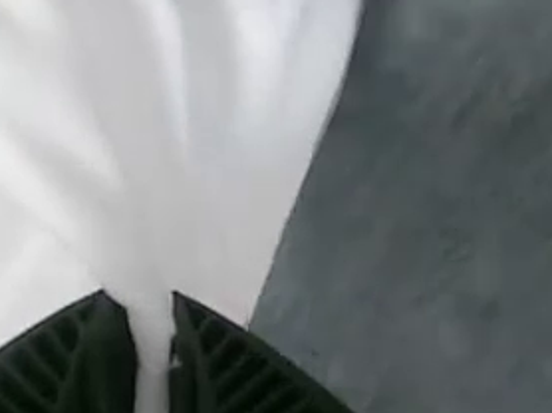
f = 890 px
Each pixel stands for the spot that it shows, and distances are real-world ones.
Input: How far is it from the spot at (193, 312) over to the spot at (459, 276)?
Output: 10.3 cm
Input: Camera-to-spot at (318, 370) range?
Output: 21.5 cm
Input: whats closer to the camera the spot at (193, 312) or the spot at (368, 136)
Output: the spot at (193, 312)
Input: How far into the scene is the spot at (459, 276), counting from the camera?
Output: 21.4 cm
